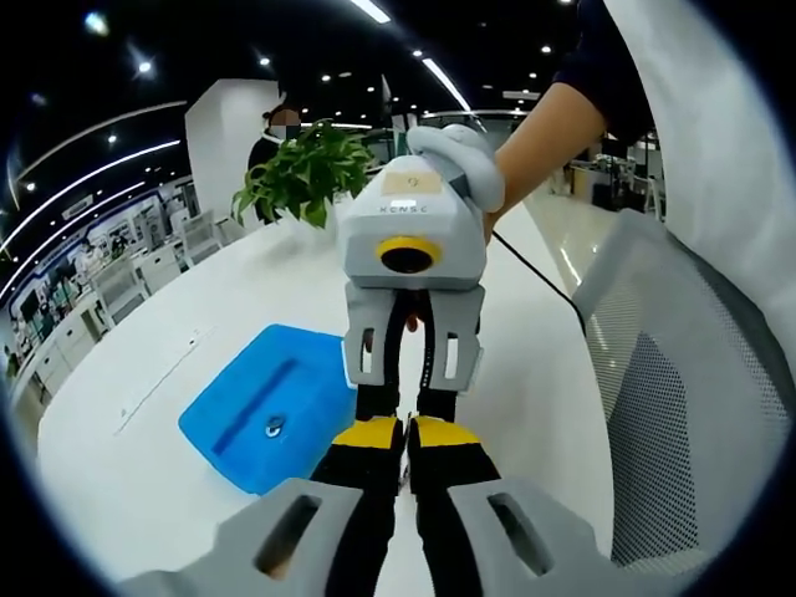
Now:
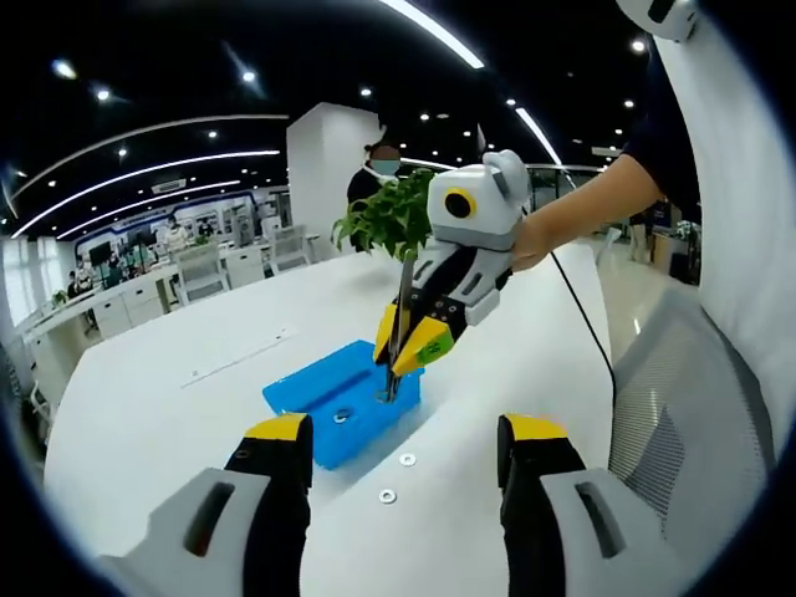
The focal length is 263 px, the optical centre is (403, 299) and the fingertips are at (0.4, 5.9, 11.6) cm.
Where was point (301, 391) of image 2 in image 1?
[223, 405]
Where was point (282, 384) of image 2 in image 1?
[200, 403]
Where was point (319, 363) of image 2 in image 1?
[233, 365]
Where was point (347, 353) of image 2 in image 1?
[263, 344]
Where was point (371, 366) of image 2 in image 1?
[295, 353]
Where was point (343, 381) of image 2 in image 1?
[267, 380]
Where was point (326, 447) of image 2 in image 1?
[263, 469]
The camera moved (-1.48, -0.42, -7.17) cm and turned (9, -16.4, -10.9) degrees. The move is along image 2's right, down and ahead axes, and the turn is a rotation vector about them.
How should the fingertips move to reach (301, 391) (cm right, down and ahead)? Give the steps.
Match in image 1: (223, 405)
Lens distortion: too large to triangulate
Depth ≈ 30.4 cm
Right of the camera ≈ -13.1 cm
Down from the camera ≈ 11.8 cm
From the fingertips = (right, down, depth) - fingertips = (-13.1, 11.8, 30.4) - (0.4, 5.9, 11.6) = (-13.5, 5.9, 18.8) cm
Between the fingers? no
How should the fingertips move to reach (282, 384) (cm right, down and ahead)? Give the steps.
Match in image 1: (200, 403)
Lens distortion: too large to triangulate
Depth ≈ 28.5 cm
Right of the camera ≈ -14.8 cm
Down from the camera ≈ 10.5 cm
From the fingertips = (right, down, depth) - fingertips = (-14.8, 10.5, 28.5) - (0.4, 5.9, 11.6) = (-15.2, 4.6, 16.9) cm
Between the fingers? no
